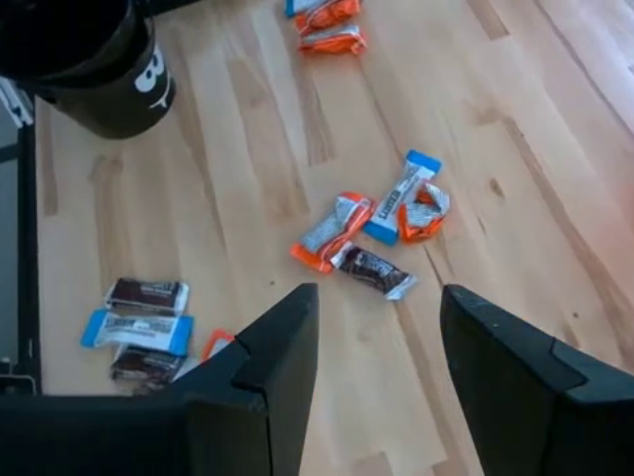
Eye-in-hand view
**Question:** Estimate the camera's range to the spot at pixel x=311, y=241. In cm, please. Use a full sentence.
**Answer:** In this image, the depth of the spot at pixel x=311, y=241 is roughly 38.5 cm.

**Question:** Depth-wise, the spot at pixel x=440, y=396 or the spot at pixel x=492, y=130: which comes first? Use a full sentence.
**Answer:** Between the spot at pixel x=440, y=396 and the spot at pixel x=492, y=130, the one closer to the camera is the spot at pixel x=440, y=396.

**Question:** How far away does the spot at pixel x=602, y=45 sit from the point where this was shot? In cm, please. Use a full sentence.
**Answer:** The distance between the camera and the spot at pixel x=602, y=45 comes out to 42.1 cm.

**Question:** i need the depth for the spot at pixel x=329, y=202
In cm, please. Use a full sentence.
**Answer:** The spot at pixel x=329, y=202 appears at a camera distance of 41.2 cm.

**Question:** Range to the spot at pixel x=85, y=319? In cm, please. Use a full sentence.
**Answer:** The spot at pixel x=85, y=319 appears at a camera distance of 41.2 cm.

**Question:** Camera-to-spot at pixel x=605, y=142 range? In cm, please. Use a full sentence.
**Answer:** From the viewpoint of this photo, the spot at pixel x=605, y=142 is 38.4 cm away.

